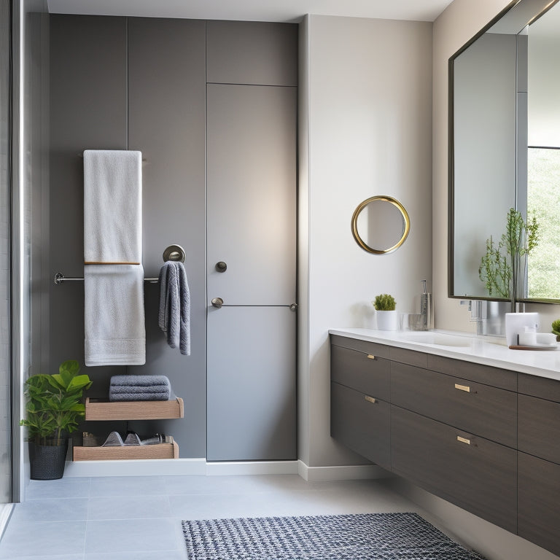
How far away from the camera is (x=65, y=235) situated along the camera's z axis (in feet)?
11.8

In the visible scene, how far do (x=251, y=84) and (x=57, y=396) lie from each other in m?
1.92

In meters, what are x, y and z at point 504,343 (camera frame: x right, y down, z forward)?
(0.92, 0.26, 2.82)

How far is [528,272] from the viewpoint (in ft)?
9.05

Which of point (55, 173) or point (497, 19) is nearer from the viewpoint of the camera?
point (497, 19)

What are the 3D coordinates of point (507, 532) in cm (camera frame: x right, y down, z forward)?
(82, 91, 247)

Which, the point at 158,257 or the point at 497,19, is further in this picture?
the point at 158,257

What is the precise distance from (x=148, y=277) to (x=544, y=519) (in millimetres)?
2374

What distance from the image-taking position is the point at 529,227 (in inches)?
107

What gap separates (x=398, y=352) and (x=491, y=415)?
2.29 feet

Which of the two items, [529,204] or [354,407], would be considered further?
[354,407]

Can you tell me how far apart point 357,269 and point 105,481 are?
1679 mm

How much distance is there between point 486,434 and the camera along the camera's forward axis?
2.20 metres

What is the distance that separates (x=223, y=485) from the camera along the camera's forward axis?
3465 millimetres

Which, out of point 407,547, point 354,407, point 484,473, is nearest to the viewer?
point 484,473

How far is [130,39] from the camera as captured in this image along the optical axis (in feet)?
11.9

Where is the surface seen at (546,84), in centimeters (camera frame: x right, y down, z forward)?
(102, -75, 262)

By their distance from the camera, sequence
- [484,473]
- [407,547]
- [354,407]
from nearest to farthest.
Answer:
[484,473], [407,547], [354,407]

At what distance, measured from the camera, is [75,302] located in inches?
142

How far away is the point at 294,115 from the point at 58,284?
5.11ft

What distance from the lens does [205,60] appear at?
3.70 m

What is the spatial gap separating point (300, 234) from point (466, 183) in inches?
36.6

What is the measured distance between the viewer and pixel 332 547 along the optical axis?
2590 millimetres
